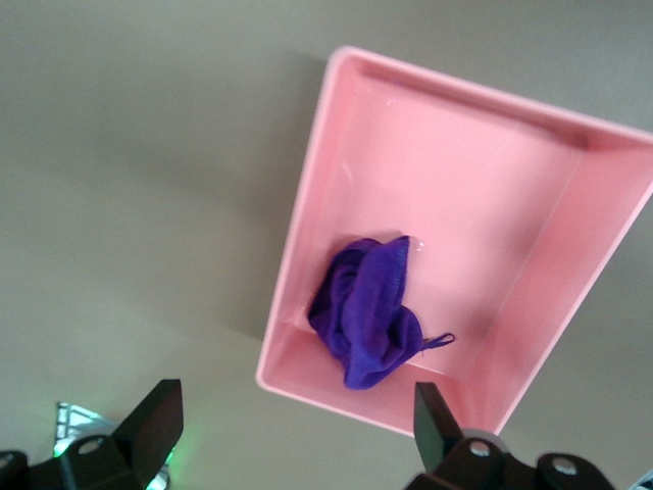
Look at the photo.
Query: Would you say the cloth located at <365, 311> is less than 50 cm from the gripper's fingertips? Write 1 for yes and 0 for no.
Result: 1
